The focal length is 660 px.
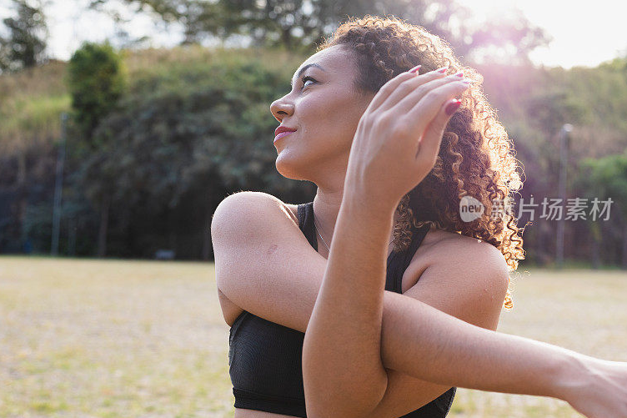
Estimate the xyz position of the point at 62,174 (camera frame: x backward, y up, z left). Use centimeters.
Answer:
(-3539, 184, 1351)

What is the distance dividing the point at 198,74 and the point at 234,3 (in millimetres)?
9244

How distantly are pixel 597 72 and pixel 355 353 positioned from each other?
147ft

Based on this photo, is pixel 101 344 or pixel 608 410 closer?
pixel 608 410

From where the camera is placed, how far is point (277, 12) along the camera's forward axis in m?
40.6

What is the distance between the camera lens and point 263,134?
2930 centimetres

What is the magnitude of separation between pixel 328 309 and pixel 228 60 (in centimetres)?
3460

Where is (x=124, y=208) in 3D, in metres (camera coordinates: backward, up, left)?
(-33.00, 0.04, 9.49)

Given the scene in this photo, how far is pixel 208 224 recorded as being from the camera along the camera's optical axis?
32.5m

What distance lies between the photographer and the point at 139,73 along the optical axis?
3528 centimetres

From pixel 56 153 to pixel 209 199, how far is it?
408 inches

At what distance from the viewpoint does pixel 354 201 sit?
1027mm

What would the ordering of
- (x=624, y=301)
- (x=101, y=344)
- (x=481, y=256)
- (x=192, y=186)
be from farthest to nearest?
(x=192, y=186)
(x=624, y=301)
(x=101, y=344)
(x=481, y=256)

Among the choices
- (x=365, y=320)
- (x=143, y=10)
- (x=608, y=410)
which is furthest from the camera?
(x=143, y=10)

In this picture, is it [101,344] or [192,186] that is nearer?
[101,344]

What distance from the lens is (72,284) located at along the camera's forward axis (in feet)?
55.6

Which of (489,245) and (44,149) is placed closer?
(489,245)

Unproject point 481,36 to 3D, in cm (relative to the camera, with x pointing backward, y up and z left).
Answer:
(-3782, 992, -966)

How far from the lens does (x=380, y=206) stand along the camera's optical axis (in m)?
1.02

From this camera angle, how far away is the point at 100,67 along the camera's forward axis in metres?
33.5

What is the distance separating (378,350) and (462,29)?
38.9 metres

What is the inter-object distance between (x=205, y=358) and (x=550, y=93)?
103ft

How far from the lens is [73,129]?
1382 inches
